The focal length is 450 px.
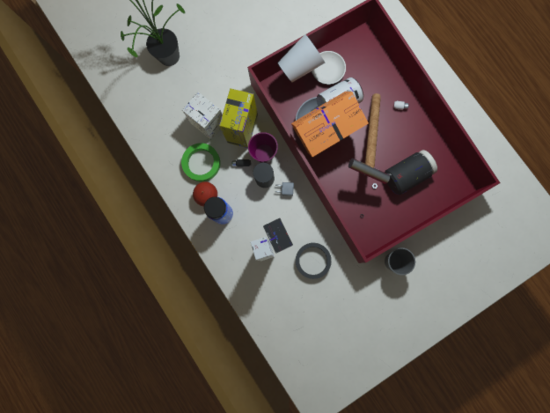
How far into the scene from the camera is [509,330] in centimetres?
181.6

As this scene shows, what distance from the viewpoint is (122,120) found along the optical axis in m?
1.326

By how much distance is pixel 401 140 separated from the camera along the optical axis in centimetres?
129.1

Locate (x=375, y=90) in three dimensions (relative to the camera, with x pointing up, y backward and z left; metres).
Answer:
(0.337, -1.313, -0.291)

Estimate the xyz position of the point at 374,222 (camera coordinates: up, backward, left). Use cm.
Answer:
(-4.4, -126.3, -27.7)

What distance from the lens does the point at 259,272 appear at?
1.257m

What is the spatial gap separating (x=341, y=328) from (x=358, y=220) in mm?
299

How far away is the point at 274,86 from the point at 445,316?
80.3cm

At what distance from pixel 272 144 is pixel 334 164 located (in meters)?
0.186

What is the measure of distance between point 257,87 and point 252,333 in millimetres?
671

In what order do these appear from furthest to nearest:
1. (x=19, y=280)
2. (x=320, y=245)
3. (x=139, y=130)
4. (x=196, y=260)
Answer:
1. (x=19, y=280)
2. (x=196, y=260)
3. (x=139, y=130)
4. (x=320, y=245)

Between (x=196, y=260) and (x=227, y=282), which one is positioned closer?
(x=227, y=282)

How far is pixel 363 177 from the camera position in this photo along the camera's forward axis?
1.280 m

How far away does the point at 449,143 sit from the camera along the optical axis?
4.177 feet

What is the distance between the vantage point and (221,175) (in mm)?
1296

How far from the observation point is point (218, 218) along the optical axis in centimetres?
115.4

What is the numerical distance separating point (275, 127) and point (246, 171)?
0.500ft

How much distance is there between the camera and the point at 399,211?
1.265m

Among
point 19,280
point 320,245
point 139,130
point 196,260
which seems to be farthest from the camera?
point 19,280

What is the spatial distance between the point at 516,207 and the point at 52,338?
178.1 cm

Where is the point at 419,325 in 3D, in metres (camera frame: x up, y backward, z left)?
(-0.321, -1.226, -0.390)
